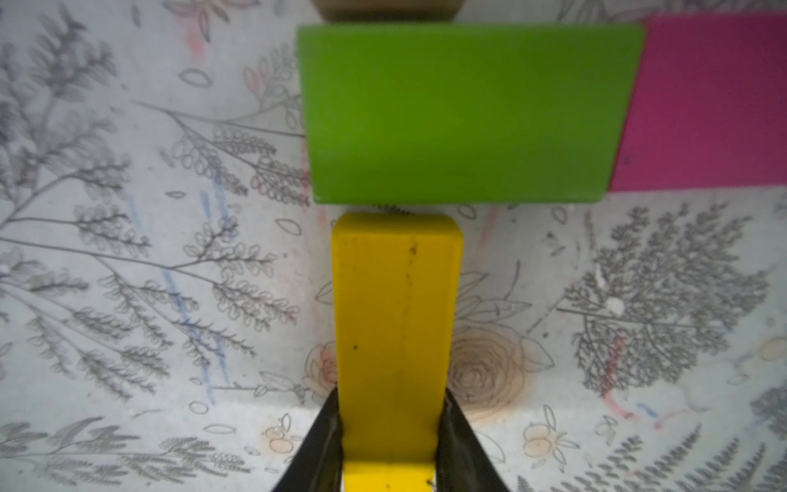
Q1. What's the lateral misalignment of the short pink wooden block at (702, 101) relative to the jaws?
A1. 58 mm to the right

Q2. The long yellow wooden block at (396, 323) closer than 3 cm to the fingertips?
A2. nope

